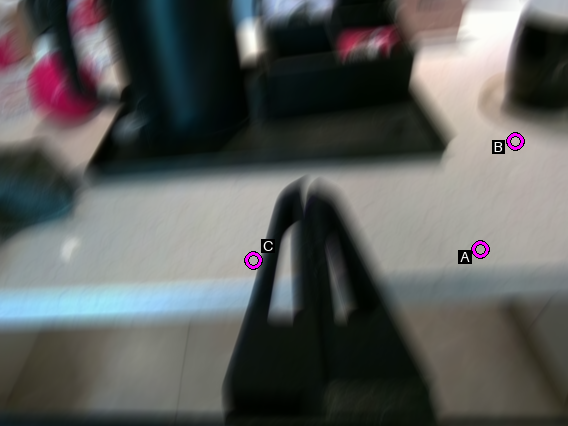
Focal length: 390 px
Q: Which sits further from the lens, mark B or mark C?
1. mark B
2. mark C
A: 1
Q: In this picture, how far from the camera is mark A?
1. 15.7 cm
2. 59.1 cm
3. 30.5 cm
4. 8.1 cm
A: 3
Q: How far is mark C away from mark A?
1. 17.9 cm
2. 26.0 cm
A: 1
